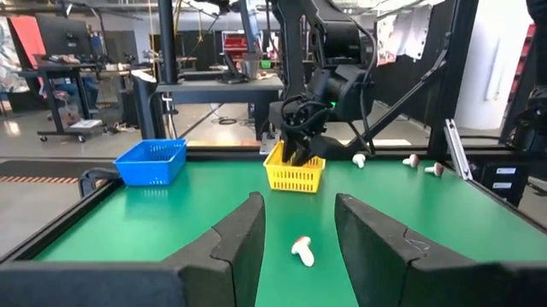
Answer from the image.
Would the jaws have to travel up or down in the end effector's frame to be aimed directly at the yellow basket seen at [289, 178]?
Down.

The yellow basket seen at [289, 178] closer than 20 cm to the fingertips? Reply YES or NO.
NO.

